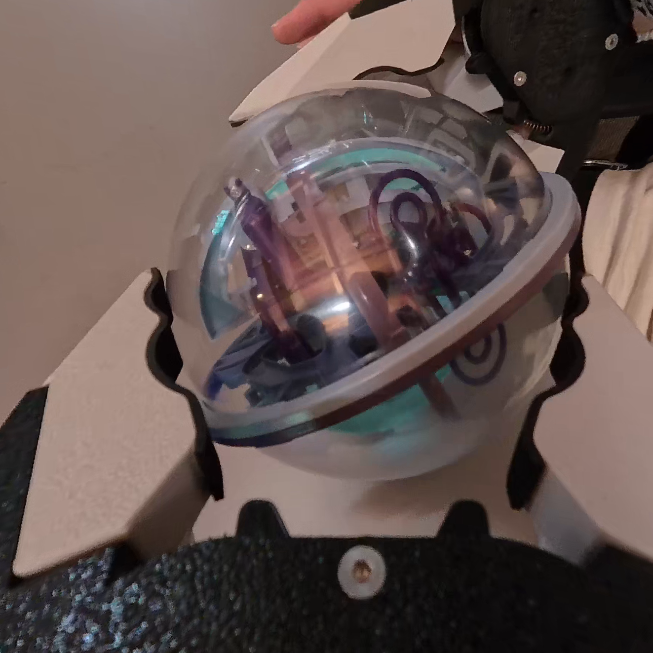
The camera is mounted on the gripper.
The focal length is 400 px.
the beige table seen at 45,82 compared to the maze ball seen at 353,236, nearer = The maze ball.
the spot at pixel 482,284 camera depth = 9.4cm.
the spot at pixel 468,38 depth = 15.9cm.
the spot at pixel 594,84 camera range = 15.9cm.
